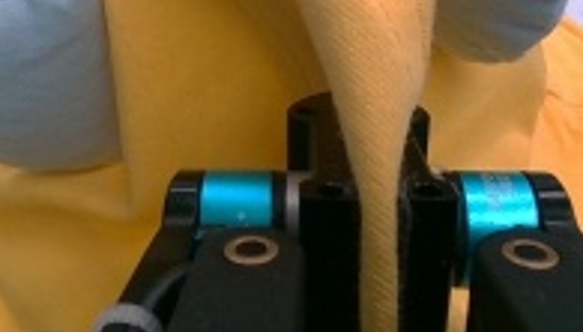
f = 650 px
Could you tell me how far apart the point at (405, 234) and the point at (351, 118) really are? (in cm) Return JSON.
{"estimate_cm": 1.7}
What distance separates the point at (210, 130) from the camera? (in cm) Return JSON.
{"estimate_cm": 14.7}
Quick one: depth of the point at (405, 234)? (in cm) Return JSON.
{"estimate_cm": 8.8}
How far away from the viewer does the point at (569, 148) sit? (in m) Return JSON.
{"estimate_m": 0.329}
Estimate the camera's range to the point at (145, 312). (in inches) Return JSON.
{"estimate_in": 2.8}
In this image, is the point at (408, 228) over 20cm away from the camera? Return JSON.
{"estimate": false}
